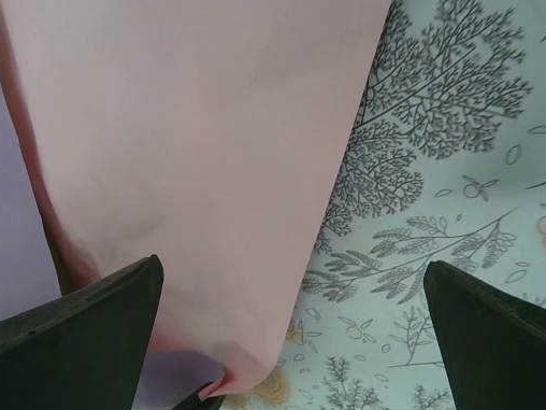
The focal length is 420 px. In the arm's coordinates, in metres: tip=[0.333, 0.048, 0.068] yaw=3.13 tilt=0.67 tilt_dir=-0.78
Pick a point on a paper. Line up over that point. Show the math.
Paper: pixel (192, 85)
Where the gripper would land: (353, 212)
Gap right in the picture ~ -0.086 m
Gap up in the picture ~ 0.051 m
Picture right, in the arm's axes = (cos(yaw), sin(yaw)) = (cos(3.13), sin(3.13)) = (-1.000, 0.012)
Picture up, in the arm's axes = (-sin(yaw), cos(yaw)) = (-0.012, -1.000)
Move = gap right * picture right + gap up * picture up = -0.086 * (-1.000, 0.012) + 0.051 * (-0.012, -1.000) = (0.085, -0.052) m
Target = tip + move = (0.333, 0.048) + (0.085, -0.052) = (0.418, -0.004) m
Distance to move = sqrt(0.085**2 + (-0.052)**2) = 0.100 m
Lined up before the move (within 0.02 m)? 0.100 >= 0.02, so no
